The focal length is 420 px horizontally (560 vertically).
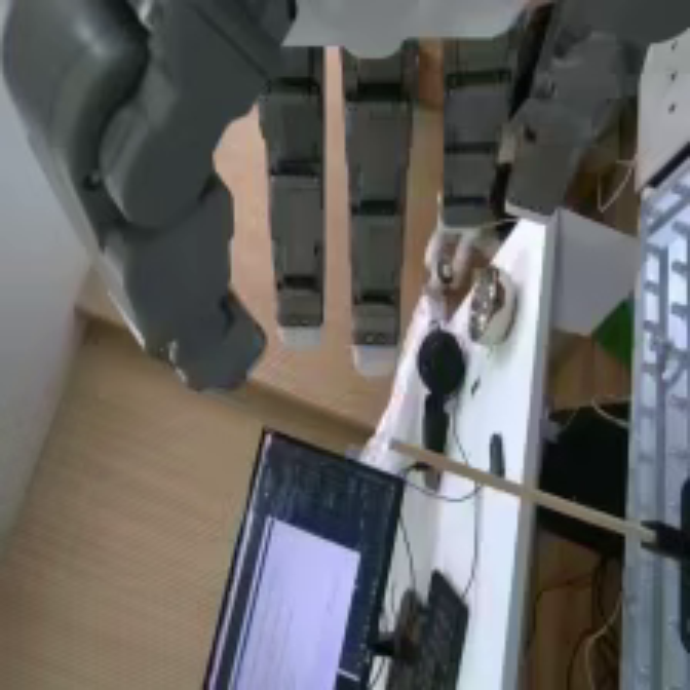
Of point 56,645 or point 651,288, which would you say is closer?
point 651,288

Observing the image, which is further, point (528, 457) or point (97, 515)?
point (97, 515)

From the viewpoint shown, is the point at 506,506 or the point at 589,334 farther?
the point at 589,334

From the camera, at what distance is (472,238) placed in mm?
2681

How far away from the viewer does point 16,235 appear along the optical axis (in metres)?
2.047

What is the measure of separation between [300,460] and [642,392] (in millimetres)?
723

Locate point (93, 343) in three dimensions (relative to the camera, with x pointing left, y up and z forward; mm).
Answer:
(1656, -2, 2718)

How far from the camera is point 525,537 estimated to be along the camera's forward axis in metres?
0.562

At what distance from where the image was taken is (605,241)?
71.9 cm

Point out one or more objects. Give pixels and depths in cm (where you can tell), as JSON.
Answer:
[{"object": "pale chopstick", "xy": [525, 491]}, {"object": "small black holder", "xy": [669, 540], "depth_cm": 20.2}]

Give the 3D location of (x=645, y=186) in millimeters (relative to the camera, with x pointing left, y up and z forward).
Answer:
(-253, 101, 357)

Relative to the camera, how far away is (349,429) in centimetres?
261.4

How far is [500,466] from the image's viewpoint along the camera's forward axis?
2.114 feet

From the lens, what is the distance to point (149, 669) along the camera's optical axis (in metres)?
2.308

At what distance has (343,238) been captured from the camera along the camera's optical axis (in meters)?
2.806

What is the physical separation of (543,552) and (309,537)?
1.224 m

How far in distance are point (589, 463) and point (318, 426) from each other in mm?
2004

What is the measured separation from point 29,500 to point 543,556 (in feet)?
9.099
